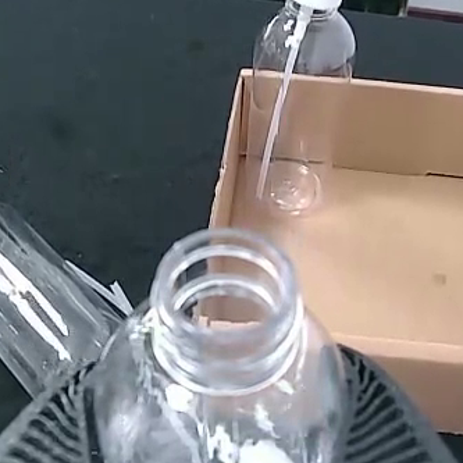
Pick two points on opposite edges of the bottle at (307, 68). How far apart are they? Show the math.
Actual size: about 3.9 cm
Edge pixels: (254, 64), (351, 72)
Size in pixels = sqrt((351 - 254)^2 + (72 - 64)^2) = 97 px
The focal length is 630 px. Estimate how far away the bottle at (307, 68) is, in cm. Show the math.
Depth = focal length * actual size / size in pixels = 630 * 3.9 / 97 = 25.3 cm
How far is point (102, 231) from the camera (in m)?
0.284
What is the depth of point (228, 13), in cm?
38.1
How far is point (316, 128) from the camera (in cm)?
27.4
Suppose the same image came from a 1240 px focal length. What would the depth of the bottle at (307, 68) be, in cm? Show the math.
Depth = focal length * actual size / size in pixels = 1240 * 3.9 / 97 = 49.9 cm
